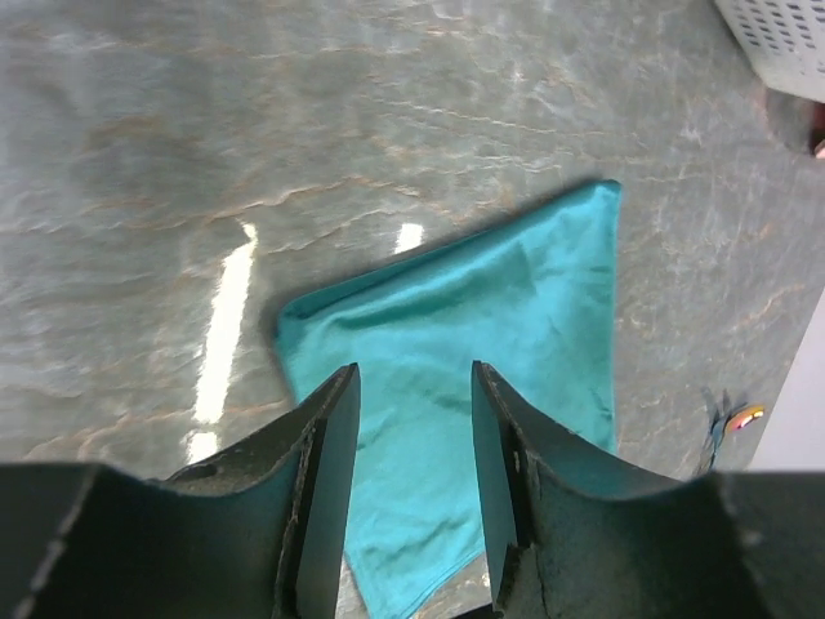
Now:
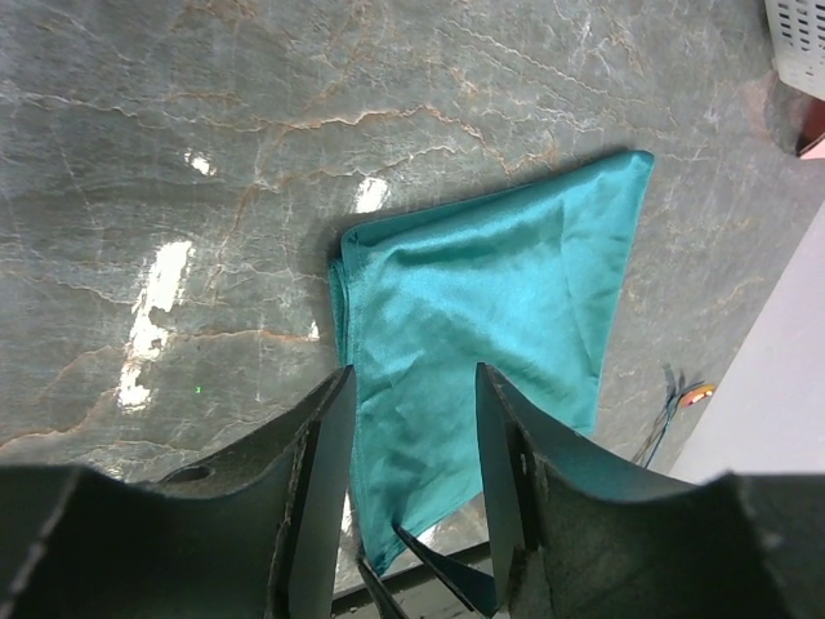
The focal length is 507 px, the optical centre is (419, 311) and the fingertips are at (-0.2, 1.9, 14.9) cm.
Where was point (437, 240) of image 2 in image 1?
[378, 302]
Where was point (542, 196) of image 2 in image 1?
[493, 243]
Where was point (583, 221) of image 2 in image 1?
[553, 258]
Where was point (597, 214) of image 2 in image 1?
[569, 249]
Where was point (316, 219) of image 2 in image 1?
[254, 296]
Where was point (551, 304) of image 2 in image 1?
[537, 345]
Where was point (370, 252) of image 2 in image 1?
[305, 324]
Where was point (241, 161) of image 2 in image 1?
[167, 255]
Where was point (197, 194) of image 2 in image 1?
[129, 289]
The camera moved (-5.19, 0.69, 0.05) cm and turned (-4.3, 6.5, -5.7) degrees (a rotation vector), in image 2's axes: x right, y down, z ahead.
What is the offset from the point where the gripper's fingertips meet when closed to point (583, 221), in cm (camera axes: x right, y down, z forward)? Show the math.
Same point in image 1: (553, 258)
Lens distortion: small
Corrected for the turn = (553, 258) rotated by (4.3, -6.5, 5.7) degrees = (500, 232)
Shift in x = 500 - 583 = -83 px
Pixels from centre = 500 - 419 = 81 px
Depth = (focal length × move right - pixels from centre × move ahead) / shift = (507 × (-5.19) - 81 × 0.05) / (-83) = (-2631.33 - 4.05) / (-83) = -2635.38 / (-83) = 31.8 cm
Right of the camera = (x - centre x) × depth / focal length = (583 - 419) × 31.8 / 507 = 10.3 cm
Down from the camera = (y - centre y) × depth / focal length = (221 - 311) × 31.8 / 507 = -5.6 cm
Offset = (right, down, depth) - fingertips = (10.3, -5.6, 31.8) - (-0.2, 1.9, 14.9) = (10.5, -7.5, 16.9) cm
Is that point where the fingertips would close? no
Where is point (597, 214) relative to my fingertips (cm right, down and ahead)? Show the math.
Same point in image 1: (569, 249)
Lens distortion: small
Corrected for the turn = (569, 249) rotated by (4.3, -6.5, 5.7) degrees = (517, 224)
Shift in x = 517 - 597 = -80 px
Pixels from centre = 517 - 419 = 98 px
Depth = (focal length × move right - pixels from centre × move ahead) / shift = (507 × (-5.19) - 98 × 0.05) / (-80) = (-2631.33 - 4.9) / (-80) = -2636.23 / (-80) = 33.0 cm
Right of the camera = (x - centre x) × depth / focal length = (597 - 419) × 33.0 / 507 = 11.6 cm
Down from the camera = (y - centre y) × depth / focal length = (214 - 311) × 33.0 / 507 = -6.3 cm
Offset = (right, down, depth) - fingertips = (11.6, -6.3, 33.0) - (-0.2, 1.9, 14.9) = (11.8, -8.2, 18.1) cm
Is that point where the fingertips would close? no
